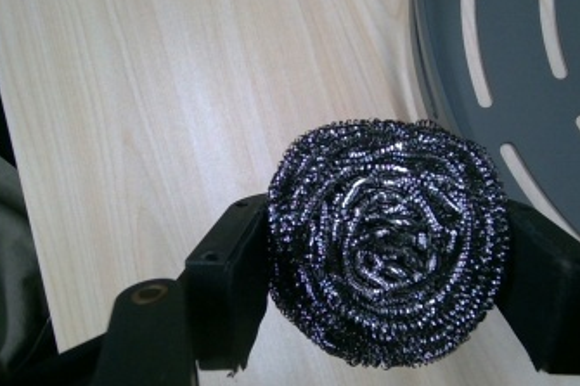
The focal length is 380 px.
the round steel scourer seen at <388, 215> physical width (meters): 0.046
